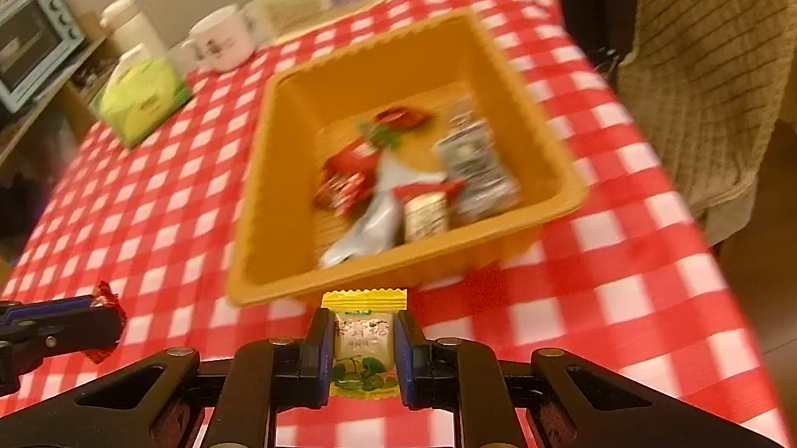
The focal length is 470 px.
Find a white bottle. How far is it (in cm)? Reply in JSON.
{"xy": [124, 20], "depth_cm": 66.8}
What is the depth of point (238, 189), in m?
0.453
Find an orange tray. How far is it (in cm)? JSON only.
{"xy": [441, 60], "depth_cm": 43.3}
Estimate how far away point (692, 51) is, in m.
0.667
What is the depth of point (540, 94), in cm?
39.5
